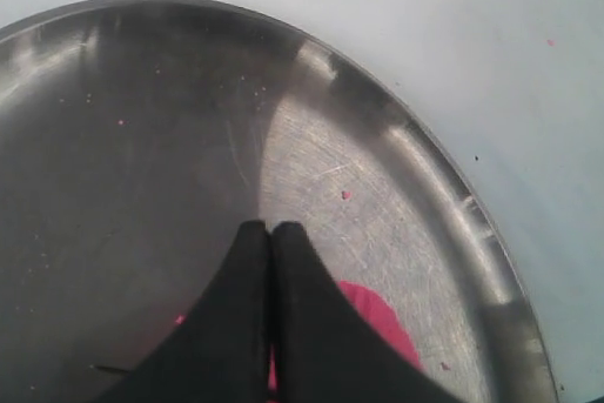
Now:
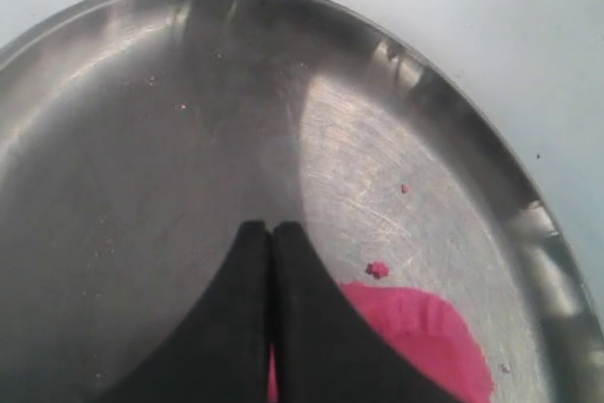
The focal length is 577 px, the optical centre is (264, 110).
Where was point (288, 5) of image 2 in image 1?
[225, 21]
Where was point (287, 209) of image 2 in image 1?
[226, 219]
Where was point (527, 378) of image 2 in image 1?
[467, 373]
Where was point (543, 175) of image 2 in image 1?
[482, 177]
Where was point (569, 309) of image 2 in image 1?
[507, 304]
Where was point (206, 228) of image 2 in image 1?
[144, 240]
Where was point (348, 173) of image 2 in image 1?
[289, 181]
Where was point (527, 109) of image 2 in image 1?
[466, 115]
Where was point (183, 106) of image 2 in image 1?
[121, 121]
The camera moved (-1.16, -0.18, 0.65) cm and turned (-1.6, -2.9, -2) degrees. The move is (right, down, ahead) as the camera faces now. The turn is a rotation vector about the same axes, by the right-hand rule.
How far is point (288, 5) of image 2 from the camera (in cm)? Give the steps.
Same point in image 1: (225, 21)
Lens distortion: small
Corrected for the turn = (225, 21) rotated by (1.6, 2.9, 2) degrees = (258, 4)
Disparity in x = 258 − 288 = -30 px
Pixels from centre = 258 − 264 = -6 px
Depth = (focal length × move right − pixels from centre × move ahead) ÷ disparity = (577 × (-1.16) − (-6) × 0.65) ÷ (-30) = (-669.32 − (-3.9)) ÷ (-30) = -665.42 ÷ (-30) = 22.2 cm
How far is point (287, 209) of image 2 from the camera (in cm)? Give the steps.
Same point in image 1: (226, 219)
Lens distortion: small
Corrected for the turn = (226, 219) rotated by (1.6, 2.9, 2) degrees = (252, 201)
Disparity in x = 252 − 287 = -35 px
Pixels from centre = 252 − 264 = -12 px
Depth = (focal length × move right − pixels from centre × move ahead) ÷ disparity = (577 × (-1.16) − (-12) × 0.65) ÷ (-35) = (-669.32 − (-7.8)) ÷ (-35) = -661.52 ÷ (-35) = 18.9 cm
